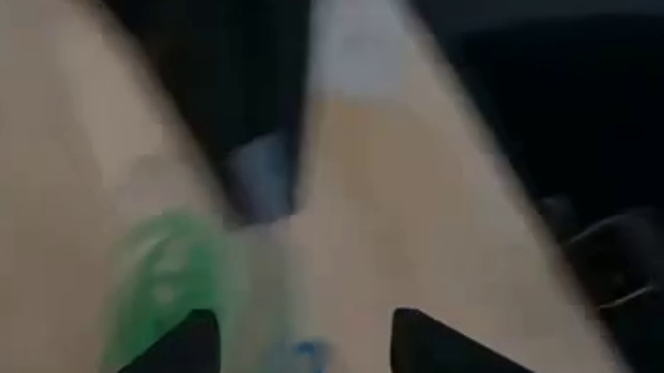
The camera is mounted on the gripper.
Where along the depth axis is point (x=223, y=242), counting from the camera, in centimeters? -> Approx. 31.7 cm
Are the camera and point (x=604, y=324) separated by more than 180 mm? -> Yes
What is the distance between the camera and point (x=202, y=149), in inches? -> Approx. 4.5 in
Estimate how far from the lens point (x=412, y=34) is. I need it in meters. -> Approx. 0.457 m
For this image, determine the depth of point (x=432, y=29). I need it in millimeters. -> Approx. 468 mm
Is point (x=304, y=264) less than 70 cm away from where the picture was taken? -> Yes
